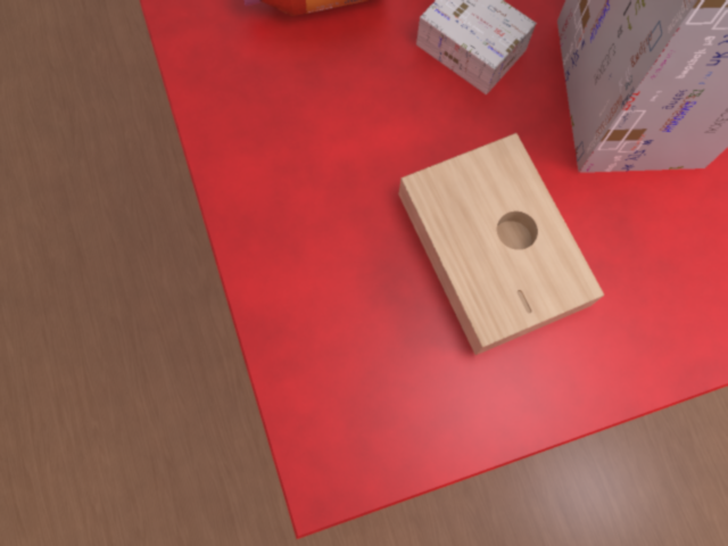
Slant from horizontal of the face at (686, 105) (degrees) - 90 deg
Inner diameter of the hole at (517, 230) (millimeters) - 32 mm
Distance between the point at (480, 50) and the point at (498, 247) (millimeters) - 170 mm
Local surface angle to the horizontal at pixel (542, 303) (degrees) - 0 deg
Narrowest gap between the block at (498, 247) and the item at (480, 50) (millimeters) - 56 mm
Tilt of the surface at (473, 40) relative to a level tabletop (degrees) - 0 deg
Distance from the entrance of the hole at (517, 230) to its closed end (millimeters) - 21 mm
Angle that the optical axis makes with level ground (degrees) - 73 deg
